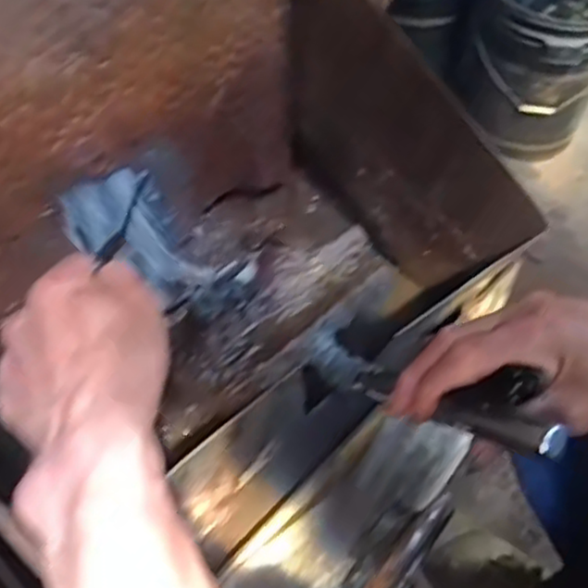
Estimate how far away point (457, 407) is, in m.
0.389
